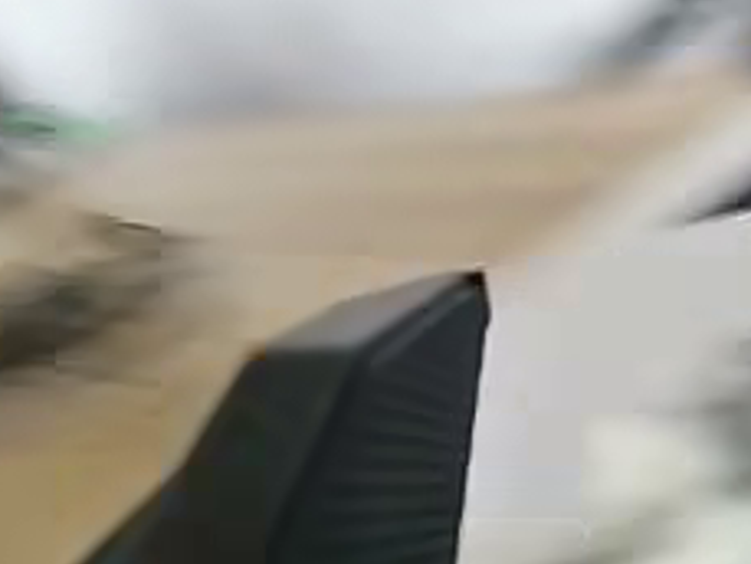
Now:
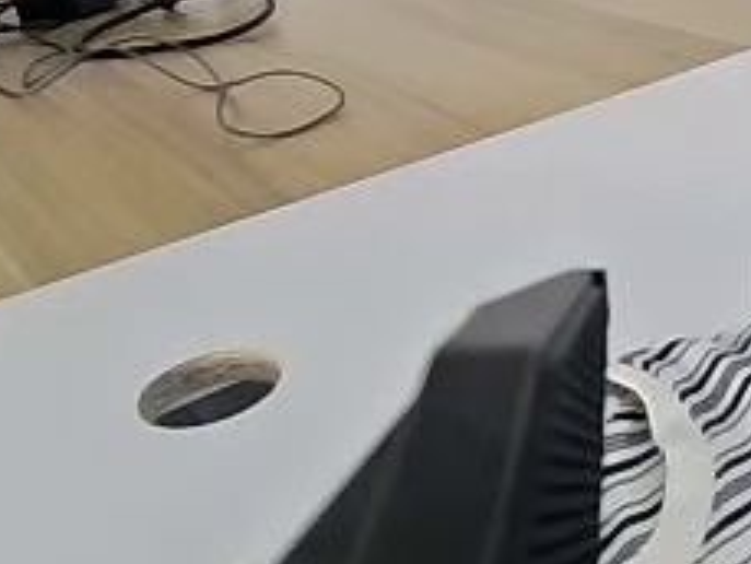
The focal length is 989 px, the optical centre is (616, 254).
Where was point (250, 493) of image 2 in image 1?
out of view
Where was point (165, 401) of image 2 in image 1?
out of view
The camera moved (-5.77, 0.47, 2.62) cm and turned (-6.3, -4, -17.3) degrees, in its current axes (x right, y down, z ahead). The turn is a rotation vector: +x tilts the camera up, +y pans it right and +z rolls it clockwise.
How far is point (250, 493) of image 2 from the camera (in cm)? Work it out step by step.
Match in image 1: out of view, so can't triangulate
Depth by eye ≈ 35.2 cm
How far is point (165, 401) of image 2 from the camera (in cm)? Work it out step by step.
Match in image 1: out of view, so can't triangulate
Depth by eye ≈ 39.7 cm
